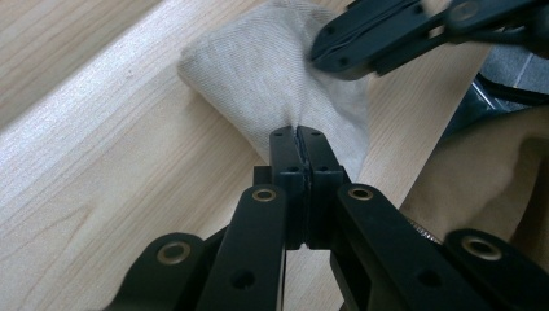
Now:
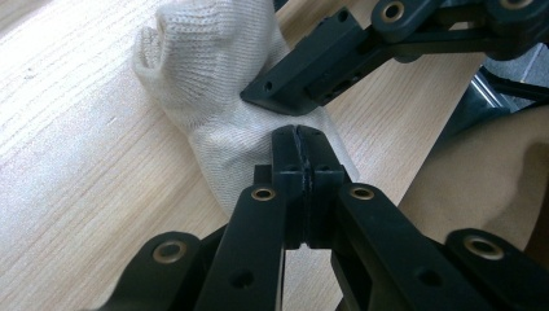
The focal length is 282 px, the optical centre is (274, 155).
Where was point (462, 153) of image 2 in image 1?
[464, 146]
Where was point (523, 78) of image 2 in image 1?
[516, 83]
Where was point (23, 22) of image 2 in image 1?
[125, 35]
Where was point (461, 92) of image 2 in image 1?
[462, 94]
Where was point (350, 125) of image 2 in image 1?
[373, 119]
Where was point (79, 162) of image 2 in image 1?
[166, 145]
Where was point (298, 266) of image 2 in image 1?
hidden
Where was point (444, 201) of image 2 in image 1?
[449, 187]
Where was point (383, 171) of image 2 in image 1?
[400, 158]
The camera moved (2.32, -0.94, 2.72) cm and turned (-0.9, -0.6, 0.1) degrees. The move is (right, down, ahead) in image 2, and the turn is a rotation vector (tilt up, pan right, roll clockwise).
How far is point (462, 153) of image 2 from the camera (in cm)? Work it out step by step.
In image 1: (464, 146)
Lens distortion: small
With the camera's turn undone = (464, 146) rotated by (0.9, 0.6, -0.1) degrees = (468, 141)
Shift in y = 141 - 153 = -12 px
Pixels from centre = 141 - 155 = -14 px
Depth = (focal length × move down - pixels from centre × move ahead) / shift = (282 × (-0.94) - (-14) × 2.72) / (-12) = (-265.08 - (-38.08)) / (-12) = -227 / (-12) = 18.9 cm
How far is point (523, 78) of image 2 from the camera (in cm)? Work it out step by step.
In image 1: (516, 83)
Lens distortion: small
With the camera's turn undone = (516, 83) rotated by (0.9, 0.6, -0.1) degrees = (522, 77)
Shift in x = 522 - 523 = -1 px, too small to triangulate
Depth by eye ≈ 105.5 cm
